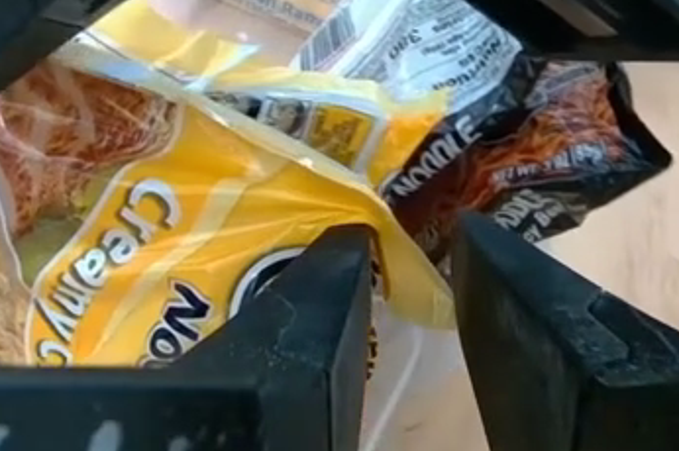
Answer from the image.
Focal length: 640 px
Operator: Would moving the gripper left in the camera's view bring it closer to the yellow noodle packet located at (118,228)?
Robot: yes
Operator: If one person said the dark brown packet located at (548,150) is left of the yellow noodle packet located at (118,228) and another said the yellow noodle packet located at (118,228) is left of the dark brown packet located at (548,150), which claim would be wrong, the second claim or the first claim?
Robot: the first claim
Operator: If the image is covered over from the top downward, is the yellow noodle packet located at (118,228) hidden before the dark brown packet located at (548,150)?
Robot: no
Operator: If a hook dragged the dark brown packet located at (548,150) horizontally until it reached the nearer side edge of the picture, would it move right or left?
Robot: right
